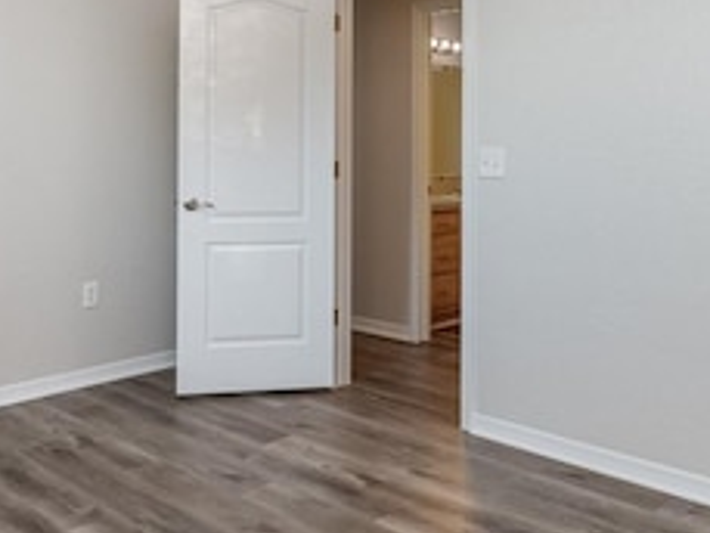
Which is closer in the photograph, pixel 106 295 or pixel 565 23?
pixel 565 23

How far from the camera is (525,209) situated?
3377 mm

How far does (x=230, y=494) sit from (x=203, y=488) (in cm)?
12

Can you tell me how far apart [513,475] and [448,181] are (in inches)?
129

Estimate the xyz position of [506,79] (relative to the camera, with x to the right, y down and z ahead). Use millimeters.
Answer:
(652, -823, 3355)

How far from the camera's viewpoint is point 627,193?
10.1ft

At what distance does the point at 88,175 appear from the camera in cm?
419

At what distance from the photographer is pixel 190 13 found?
389 centimetres

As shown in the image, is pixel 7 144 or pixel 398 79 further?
pixel 398 79

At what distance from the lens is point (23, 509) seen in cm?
289

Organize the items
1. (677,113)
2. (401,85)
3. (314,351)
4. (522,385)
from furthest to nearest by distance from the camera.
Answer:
1. (401,85)
2. (314,351)
3. (522,385)
4. (677,113)

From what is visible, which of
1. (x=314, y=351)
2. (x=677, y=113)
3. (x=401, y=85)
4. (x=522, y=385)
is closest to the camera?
(x=677, y=113)

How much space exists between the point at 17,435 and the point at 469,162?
2.30 metres

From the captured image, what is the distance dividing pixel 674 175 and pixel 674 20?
573mm

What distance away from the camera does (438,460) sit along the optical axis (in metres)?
3.37

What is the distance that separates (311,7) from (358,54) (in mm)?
1445

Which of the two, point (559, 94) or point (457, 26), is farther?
point (457, 26)

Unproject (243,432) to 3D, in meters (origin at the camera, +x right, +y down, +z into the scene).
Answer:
(-0.49, 0.70, 3.65)

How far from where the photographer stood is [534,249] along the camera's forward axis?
337 cm

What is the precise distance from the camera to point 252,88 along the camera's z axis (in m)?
4.01

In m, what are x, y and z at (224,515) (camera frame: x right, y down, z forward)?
(-0.45, 0.82, 2.86)

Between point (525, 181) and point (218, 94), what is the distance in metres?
1.63

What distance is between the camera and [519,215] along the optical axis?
340cm
